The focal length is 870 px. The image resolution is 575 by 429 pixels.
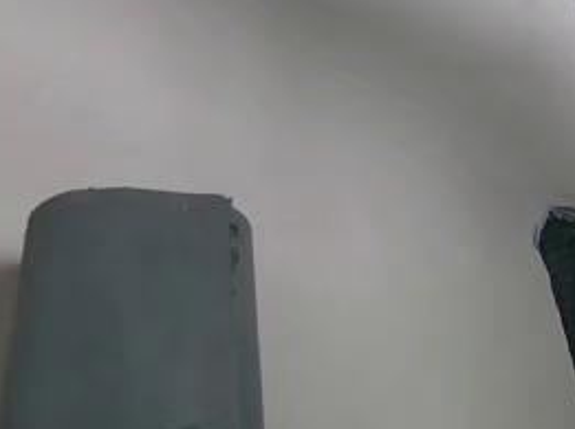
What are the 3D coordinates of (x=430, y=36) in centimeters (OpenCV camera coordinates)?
(5.2, -6.6, 32.5)

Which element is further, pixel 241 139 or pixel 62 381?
pixel 241 139

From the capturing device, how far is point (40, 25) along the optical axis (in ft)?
0.981

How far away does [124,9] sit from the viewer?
310 mm

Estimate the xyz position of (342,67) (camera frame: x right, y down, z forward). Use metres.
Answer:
(0.019, -0.052, 0.308)

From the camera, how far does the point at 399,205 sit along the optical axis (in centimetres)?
27.0

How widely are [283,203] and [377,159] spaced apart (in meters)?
0.038

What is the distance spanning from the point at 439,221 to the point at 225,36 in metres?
0.102

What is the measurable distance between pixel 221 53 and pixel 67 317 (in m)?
0.136

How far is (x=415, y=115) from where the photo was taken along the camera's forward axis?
29.7 cm

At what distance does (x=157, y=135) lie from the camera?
0.898 feet

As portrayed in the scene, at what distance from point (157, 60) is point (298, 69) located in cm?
4.9

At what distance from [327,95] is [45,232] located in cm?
12.1

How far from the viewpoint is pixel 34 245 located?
21.1 cm

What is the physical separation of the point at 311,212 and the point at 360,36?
8.8 cm

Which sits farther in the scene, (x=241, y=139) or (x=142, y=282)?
(x=241, y=139)

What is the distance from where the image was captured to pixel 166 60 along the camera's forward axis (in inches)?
11.66

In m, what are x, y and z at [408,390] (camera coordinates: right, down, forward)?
(0.030, 0.045, 0.230)

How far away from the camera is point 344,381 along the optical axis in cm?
22.8

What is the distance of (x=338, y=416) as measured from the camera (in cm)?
22.2
